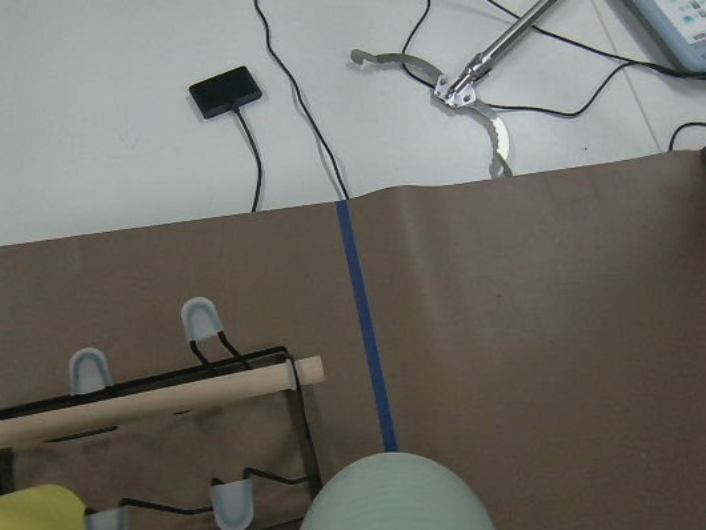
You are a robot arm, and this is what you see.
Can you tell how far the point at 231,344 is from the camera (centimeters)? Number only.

49.8

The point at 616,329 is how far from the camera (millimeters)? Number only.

538

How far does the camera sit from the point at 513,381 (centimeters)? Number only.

51.0

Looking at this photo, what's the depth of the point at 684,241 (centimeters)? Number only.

58.2

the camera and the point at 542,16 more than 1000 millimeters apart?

no

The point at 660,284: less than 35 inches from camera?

yes

